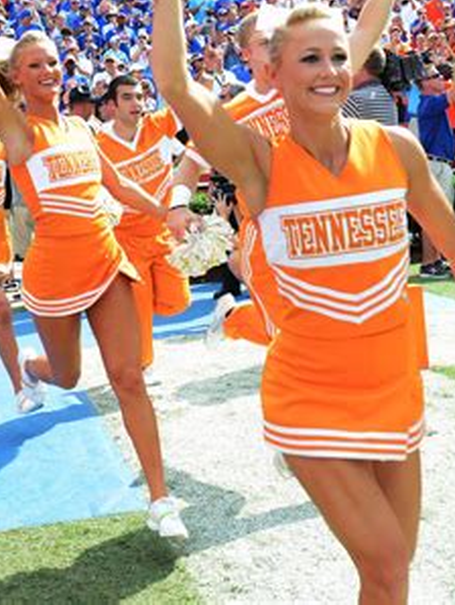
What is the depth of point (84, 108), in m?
8.805
